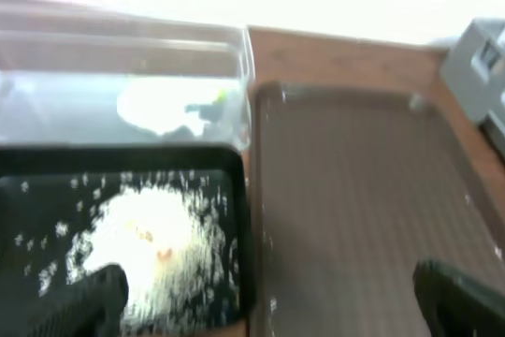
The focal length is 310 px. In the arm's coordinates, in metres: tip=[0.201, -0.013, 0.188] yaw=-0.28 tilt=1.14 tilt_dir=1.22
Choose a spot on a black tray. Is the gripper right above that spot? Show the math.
Black tray: at (9, 212)
Going straight down, the gripper lands: below the image
Gap right in the image ~ -0.229 m
Gap up in the image ~ 0.119 m
Image right, in the arm's axes = (cos(yaw), sin(yaw)) = (cos(-0.28), sin(-0.28)) = (0.961, -0.276)
Image up, in the arm's axes = (-sin(yaw), cos(yaw)) = (0.276, 0.961)
Move = gap right * image right + gap up * image up = -0.229 * (0.961, -0.276) + 0.119 * (0.276, 0.961) = (-0.187, 0.178) m
Goal = tip + move = (0.201, -0.013) + (-0.187, 0.178) = (0.014, 0.165) m
Distance to move = sqrt((-0.187)**2 + 0.178**2) = 0.258 m
Lined up (within 0.02 m)? 0.258 >= 0.02, so no
